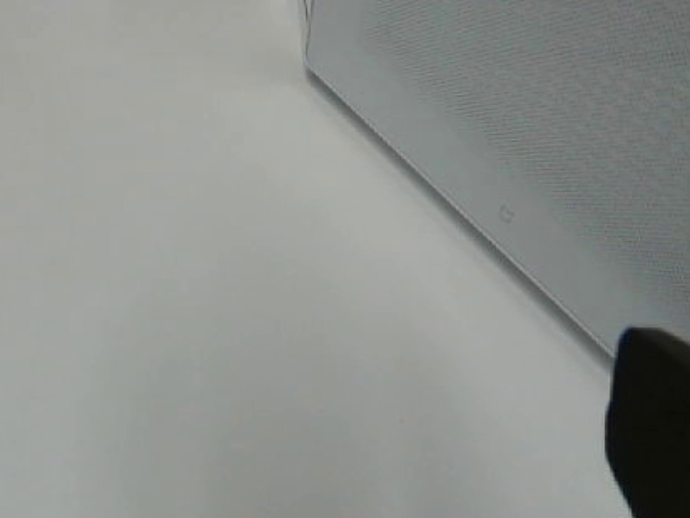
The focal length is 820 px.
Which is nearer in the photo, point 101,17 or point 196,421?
point 196,421

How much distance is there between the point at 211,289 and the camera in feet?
1.347

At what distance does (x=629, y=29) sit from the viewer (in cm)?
32.4

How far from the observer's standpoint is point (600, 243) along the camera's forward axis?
387 mm

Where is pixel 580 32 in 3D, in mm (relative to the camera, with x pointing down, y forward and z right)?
(-93, 342, 97)

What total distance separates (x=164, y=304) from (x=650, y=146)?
0.229 metres

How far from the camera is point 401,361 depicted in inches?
15.84

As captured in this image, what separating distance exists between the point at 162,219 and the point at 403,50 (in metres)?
0.157

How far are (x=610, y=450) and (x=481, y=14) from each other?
0.289m

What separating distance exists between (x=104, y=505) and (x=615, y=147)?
0.841 feet

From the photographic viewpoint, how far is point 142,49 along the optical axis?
0.516 m

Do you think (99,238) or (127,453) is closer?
(127,453)

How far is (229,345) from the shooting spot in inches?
15.47

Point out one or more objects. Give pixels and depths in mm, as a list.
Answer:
- microwave door [585,60]: 347 mm

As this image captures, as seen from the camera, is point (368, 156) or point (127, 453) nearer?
point (127, 453)

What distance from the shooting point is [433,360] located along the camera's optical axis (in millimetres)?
405

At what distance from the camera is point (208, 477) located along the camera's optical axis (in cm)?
35.3

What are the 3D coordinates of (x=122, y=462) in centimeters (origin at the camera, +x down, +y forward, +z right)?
(8.5, 35.1, -9.3)
